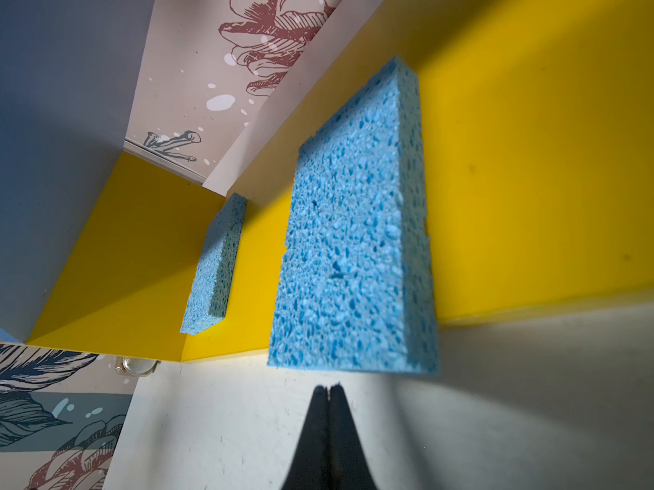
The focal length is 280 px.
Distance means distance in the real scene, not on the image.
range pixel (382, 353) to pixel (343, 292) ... 3 cm
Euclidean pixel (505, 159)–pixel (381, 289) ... 5 cm
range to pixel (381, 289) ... 8 cm
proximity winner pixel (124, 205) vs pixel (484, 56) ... pixel (484, 56)
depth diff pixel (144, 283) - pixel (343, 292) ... 19 cm
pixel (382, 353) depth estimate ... 8 cm
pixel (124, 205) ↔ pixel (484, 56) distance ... 34 cm
